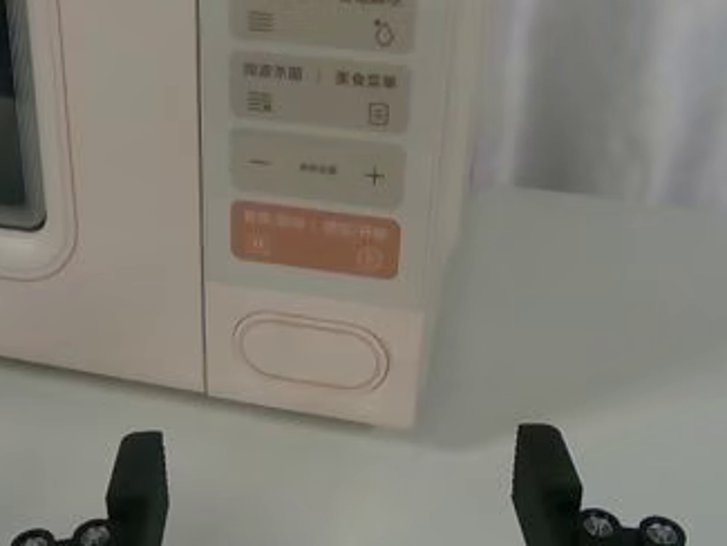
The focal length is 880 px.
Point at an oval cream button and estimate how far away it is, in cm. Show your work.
Position in the image: (341, 356)
Opposite edges: (236, 341), (387, 362)
Apparent size = √((387 − 236)² + (362 − 341)²) = 152 px
Physical size ≈ 5.6 cm
Depth = focal length × physical size / apparent size = 880 × 5.6 / 152 = 32.4 cm
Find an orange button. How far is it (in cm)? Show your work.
Position in the image: (347, 245)
Opposite edges: (231, 229), (400, 251)
Apparent size = √((400 − 231)² + (251 − 229)²) = 170 px
Physical size ≈ 5.9 cm
Depth = focal length × physical size / apparent size = 880 × 5.9 / 170 = 30.5 cm
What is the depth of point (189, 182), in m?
0.30
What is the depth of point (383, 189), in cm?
28.8
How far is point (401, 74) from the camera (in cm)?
27.2
